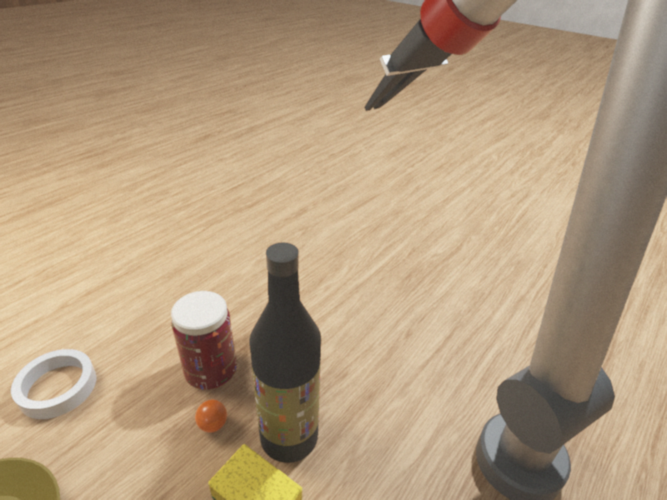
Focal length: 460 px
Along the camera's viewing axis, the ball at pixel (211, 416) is 574 millimeters out.
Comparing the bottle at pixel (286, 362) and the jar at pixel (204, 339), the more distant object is the jar.
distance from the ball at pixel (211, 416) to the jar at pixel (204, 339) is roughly 96 millimeters
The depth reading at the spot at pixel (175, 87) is 1641 millimeters.
